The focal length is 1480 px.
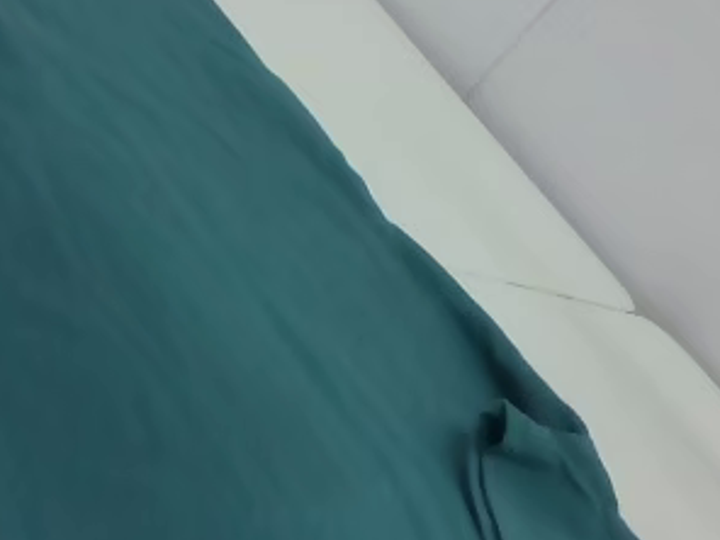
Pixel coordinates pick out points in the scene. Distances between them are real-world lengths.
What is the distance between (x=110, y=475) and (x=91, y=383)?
0.04 meters

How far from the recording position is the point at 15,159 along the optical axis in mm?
473

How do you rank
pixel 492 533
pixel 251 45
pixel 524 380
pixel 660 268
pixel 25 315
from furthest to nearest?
pixel 660 268 → pixel 251 45 → pixel 524 380 → pixel 492 533 → pixel 25 315

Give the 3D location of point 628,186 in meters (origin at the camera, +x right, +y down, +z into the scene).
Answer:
(0.163, -0.051, 0.940)

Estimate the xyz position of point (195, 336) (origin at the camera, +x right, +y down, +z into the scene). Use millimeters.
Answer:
(-52, 21, 470)

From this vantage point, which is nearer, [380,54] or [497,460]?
[497,460]

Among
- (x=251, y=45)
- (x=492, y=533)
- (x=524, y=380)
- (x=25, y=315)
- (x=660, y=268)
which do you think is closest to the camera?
(x=25, y=315)

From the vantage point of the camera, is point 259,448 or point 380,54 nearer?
point 259,448

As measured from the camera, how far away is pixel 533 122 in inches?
38.56

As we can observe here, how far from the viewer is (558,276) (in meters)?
0.83

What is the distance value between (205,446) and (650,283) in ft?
1.81

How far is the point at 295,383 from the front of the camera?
19.45 inches

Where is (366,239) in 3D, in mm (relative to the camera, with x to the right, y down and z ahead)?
(3, -13, 648)

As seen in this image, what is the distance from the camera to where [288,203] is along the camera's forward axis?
0.62m

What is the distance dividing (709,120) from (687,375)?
15.9cm

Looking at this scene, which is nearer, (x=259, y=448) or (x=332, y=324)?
(x=259, y=448)

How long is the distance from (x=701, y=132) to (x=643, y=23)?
8.1 centimetres

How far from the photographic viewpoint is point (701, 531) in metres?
0.68

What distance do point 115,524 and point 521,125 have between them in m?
0.66

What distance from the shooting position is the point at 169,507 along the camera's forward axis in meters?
0.39

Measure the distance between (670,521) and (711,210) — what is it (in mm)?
300

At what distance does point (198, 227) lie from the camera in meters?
0.54

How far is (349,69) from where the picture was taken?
0.85 metres
